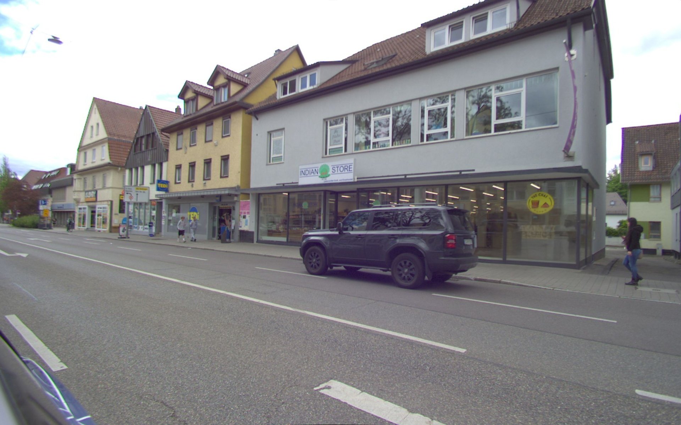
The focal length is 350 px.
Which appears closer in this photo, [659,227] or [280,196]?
[280,196]

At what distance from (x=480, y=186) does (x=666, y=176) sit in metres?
29.9

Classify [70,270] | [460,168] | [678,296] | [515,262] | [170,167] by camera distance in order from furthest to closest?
1. [170,167]
2. [460,168]
3. [70,270]
4. [678,296]
5. [515,262]

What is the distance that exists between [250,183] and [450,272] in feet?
59.4

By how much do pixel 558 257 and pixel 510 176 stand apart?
9.90ft

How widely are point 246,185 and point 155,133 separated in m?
13.7

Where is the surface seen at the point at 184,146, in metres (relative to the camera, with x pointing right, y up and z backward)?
(-11.87, 5.03, -27.99)

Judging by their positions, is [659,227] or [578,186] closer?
[578,186]

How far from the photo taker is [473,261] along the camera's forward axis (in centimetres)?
756

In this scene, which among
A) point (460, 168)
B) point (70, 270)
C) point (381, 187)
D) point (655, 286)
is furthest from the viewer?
point (381, 187)

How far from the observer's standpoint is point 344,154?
688 inches

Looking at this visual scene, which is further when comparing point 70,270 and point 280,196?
point 280,196

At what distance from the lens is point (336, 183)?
52.8 feet

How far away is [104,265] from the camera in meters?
11.1

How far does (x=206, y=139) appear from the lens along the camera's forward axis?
25947mm

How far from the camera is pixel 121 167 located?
125 ft

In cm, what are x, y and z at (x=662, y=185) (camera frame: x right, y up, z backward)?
(3058, 240, -3305)

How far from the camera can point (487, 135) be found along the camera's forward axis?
13144 mm

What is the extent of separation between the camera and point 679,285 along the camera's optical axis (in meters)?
9.13

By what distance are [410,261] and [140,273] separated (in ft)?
23.2

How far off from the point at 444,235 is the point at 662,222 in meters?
38.1

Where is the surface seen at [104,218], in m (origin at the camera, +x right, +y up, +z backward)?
(-25.29, -0.75, -38.75)

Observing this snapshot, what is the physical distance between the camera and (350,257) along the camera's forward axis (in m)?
8.97
